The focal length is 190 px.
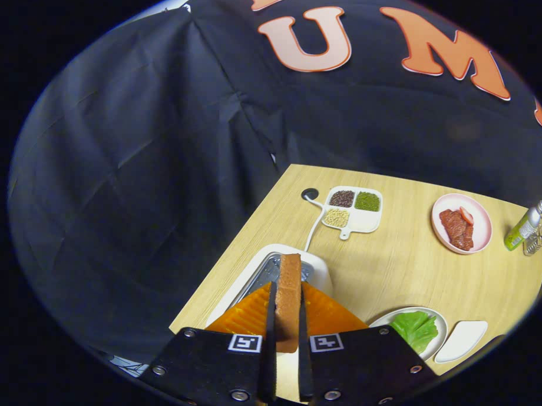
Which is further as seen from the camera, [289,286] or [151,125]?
[151,125]

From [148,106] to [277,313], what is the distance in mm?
777

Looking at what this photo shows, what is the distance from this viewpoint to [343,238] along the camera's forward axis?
0.422m

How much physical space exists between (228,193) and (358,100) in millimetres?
744

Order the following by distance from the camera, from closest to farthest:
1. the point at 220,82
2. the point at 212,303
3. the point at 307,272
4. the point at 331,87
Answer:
1. the point at 307,272
2. the point at 212,303
3. the point at 331,87
4. the point at 220,82

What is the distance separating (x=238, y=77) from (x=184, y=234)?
829mm

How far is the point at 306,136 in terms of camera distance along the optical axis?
2.678 ft

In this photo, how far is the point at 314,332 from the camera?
71 millimetres

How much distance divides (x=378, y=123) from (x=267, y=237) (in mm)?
550

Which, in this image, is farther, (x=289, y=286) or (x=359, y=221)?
(x=359, y=221)

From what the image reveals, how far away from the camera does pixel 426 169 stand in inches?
19.64

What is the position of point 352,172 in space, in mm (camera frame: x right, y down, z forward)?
(274, -122, 606)

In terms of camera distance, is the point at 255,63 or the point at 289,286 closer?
the point at 289,286

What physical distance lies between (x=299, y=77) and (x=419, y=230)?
68.1cm

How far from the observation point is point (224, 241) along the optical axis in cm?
99.2

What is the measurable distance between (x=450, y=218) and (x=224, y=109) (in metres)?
0.942

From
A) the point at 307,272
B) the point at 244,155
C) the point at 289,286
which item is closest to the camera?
the point at 289,286

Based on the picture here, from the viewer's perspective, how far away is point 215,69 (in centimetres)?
61.6

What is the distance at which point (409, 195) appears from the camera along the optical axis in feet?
1.478

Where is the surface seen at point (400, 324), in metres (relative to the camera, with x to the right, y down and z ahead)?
(0.229, 0.255, 0.221)

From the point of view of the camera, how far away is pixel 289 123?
32.19 inches

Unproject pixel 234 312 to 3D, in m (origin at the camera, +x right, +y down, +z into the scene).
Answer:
(-0.023, 0.072, 0.093)

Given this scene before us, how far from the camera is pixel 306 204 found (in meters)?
0.564
